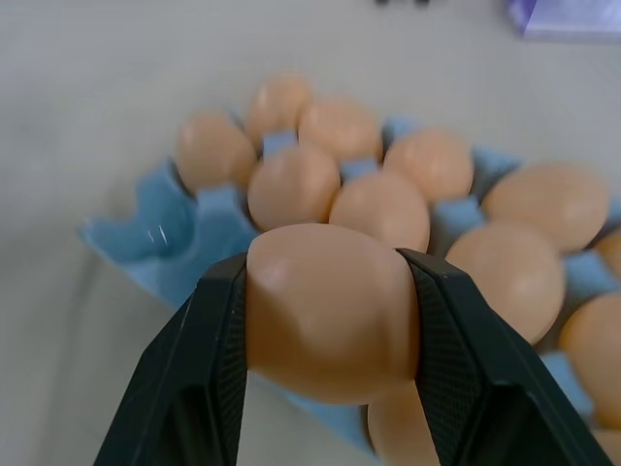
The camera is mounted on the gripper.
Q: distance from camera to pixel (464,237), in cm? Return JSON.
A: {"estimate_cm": 14.2}
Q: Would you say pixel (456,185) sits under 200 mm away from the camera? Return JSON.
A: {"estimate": true}
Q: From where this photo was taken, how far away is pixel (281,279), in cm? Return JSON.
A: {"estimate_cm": 8.2}
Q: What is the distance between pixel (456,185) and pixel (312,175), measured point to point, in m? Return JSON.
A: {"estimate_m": 0.062}
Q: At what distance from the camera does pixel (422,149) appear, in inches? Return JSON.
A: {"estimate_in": 6.7}
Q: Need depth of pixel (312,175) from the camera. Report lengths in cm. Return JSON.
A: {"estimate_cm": 16.0}
